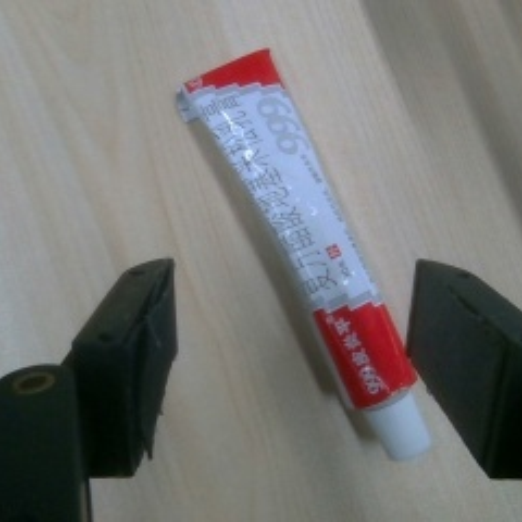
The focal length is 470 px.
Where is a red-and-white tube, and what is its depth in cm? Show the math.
Location: (301, 231)
Edge pixels: (218, 68), (398, 460)
Size in the image = sqrt((398 - 218)^2 + (460 - 68)^2) = 431 px
True size: about 12.7 cm
Distance = focal length * true size / size in the image = 470 * 12.7 / 431 = 13.8 cm
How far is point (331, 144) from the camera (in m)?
0.155
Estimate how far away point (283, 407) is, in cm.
14.5
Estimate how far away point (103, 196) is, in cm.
14.9
